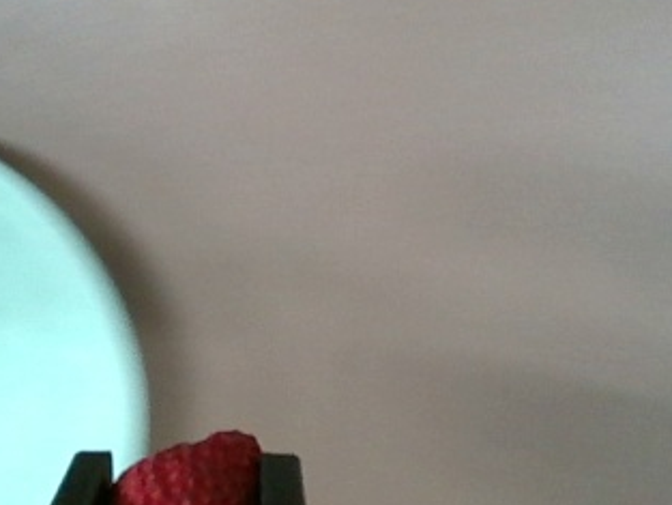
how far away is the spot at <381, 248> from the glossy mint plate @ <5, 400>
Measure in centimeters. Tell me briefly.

Straight-line distance, the glossy mint plate @ <5, 400> to the spot at <381, 248>: 15.3 cm.

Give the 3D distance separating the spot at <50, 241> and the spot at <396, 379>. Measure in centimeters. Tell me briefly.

Taking depth into account, the spot at <50, 241> and the spot at <396, 379> are 13.2 cm apart.

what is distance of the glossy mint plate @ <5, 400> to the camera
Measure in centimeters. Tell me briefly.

From where the picture was taken, the glossy mint plate @ <5, 400> is about 30.6 cm away.

